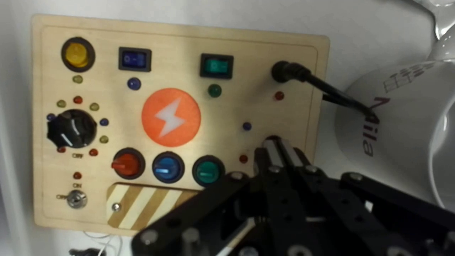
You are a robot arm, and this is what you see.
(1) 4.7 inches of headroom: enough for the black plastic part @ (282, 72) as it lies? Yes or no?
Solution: yes
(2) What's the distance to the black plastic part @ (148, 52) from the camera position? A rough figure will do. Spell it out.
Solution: seven inches
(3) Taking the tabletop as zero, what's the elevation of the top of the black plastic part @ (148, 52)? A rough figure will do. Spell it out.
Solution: one inch
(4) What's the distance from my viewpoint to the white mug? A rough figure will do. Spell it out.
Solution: four inches
